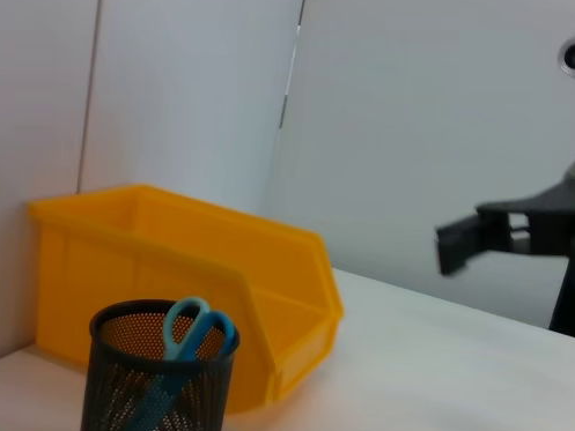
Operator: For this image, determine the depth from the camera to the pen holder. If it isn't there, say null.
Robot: 14.5 in
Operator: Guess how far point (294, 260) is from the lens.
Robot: 23.3 in
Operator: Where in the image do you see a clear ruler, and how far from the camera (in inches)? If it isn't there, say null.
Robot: null
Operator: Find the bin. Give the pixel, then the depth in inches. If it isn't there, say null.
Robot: (208, 280), 18.8 in
